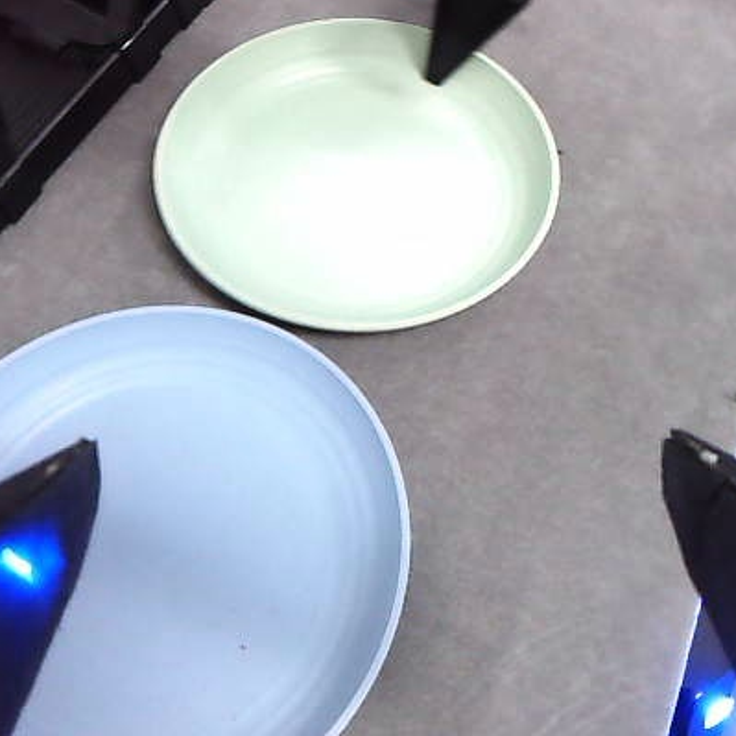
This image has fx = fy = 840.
Prompt: Could you estimate how far the green plate at pixel [349, 183] is from the camera (cm)? Answer in JSON.
Response: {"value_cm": 43.7}

Prompt: From this vantage point, how far off is the blue plate at pixel [150, 534] (cm)? Answer in JSON.
Response: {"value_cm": 33.5}

Prompt: What's the actual width across the green plate at pixel [349, 183] (cm)? Answer in JSON.
Response: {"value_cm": 20.4}

